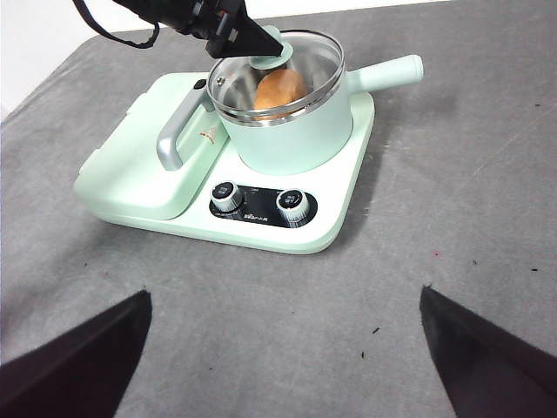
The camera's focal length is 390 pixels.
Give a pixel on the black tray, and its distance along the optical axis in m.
Not found

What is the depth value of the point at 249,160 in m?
0.477

